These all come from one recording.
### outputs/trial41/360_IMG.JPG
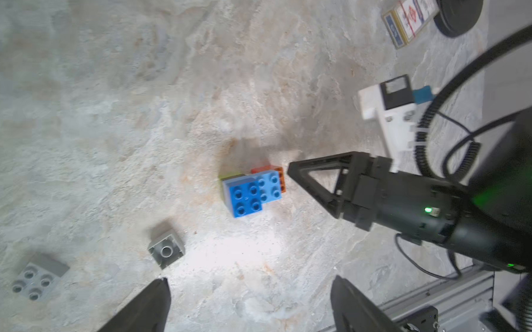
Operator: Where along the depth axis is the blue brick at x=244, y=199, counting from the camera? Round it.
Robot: ~22 cm
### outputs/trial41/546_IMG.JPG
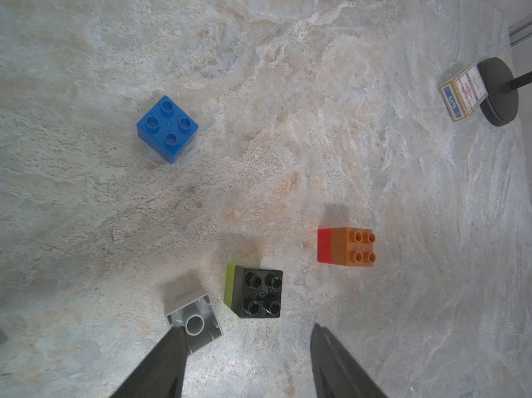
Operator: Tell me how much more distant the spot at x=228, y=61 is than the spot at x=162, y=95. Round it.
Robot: ~3 cm
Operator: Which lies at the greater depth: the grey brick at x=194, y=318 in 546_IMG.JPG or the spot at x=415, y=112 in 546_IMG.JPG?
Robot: the spot at x=415, y=112 in 546_IMG.JPG
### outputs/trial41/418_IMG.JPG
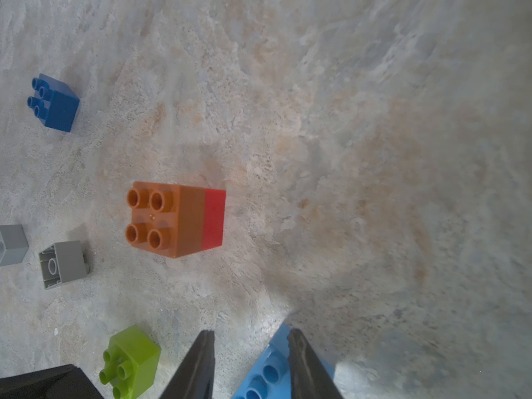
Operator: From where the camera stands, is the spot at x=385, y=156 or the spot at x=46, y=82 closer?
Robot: the spot at x=385, y=156
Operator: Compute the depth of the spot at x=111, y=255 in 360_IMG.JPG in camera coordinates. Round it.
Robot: ~22 cm
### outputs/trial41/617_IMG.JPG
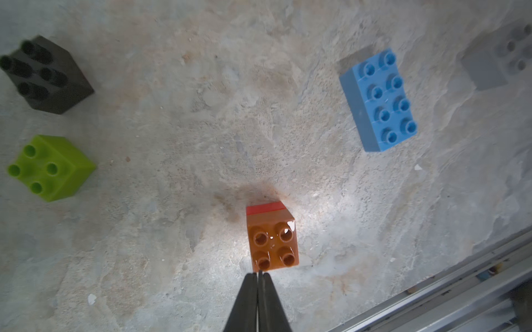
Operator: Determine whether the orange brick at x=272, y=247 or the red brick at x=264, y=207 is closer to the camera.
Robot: the orange brick
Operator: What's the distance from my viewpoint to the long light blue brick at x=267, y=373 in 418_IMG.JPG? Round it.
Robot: ~10 cm
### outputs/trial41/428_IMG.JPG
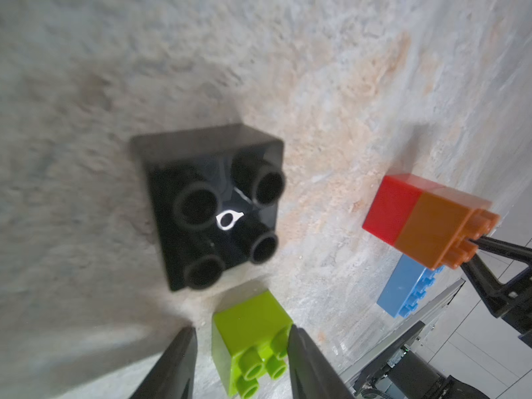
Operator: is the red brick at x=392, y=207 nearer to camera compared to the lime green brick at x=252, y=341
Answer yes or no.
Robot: no
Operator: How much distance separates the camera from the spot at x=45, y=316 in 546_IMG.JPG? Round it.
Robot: ~12 cm
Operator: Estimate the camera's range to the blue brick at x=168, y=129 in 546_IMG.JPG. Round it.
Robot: ~16 cm
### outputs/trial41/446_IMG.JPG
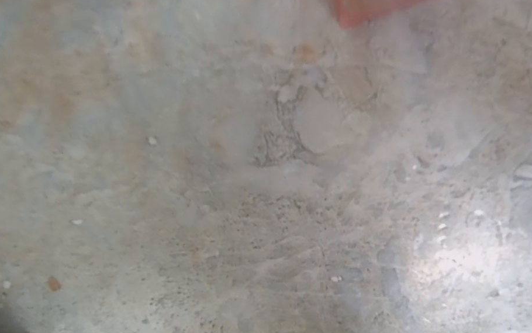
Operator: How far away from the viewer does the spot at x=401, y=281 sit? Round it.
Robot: ~9 cm
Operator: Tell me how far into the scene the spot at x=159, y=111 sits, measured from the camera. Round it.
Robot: ~9 cm
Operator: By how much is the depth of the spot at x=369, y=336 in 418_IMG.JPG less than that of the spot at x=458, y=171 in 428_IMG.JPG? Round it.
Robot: 8 cm
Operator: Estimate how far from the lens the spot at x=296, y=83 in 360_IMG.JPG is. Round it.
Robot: ~29 cm
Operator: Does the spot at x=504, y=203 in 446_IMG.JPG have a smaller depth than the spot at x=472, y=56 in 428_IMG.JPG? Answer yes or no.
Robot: yes
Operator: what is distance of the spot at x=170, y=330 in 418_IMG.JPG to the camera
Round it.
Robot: ~15 cm
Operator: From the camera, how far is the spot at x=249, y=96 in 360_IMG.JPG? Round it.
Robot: ~27 cm
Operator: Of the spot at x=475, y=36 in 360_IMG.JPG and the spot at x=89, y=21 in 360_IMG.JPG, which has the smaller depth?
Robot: the spot at x=89, y=21 in 360_IMG.JPG
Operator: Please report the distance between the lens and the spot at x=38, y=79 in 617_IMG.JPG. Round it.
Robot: ~12 cm
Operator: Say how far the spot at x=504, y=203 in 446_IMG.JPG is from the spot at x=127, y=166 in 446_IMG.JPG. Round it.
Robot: ~9 cm
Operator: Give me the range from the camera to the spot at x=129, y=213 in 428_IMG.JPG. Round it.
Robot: ~5 cm
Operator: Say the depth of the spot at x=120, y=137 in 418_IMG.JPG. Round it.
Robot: ~17 cm
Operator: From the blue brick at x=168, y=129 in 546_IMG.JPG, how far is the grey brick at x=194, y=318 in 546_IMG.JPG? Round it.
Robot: ~13 cm
